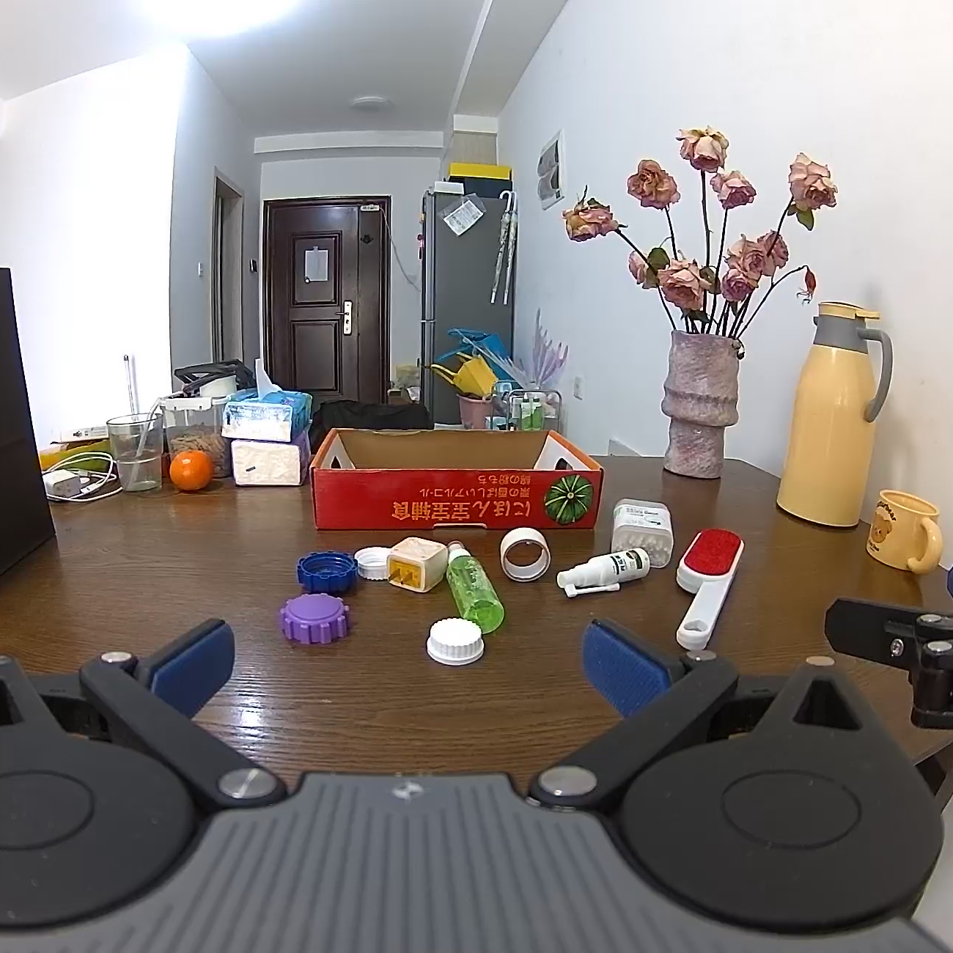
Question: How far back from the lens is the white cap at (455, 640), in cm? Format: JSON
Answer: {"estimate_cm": 37}

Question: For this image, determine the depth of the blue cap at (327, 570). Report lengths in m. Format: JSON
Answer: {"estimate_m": 0.49}

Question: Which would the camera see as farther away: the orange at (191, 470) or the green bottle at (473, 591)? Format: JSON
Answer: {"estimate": "orange"}

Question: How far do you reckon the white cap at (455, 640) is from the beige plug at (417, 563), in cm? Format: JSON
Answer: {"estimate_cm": 10}

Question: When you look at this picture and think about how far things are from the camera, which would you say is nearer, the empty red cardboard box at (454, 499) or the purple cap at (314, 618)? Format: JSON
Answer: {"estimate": "purple cap"}

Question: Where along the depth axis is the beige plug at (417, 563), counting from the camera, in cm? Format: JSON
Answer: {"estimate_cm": 46}

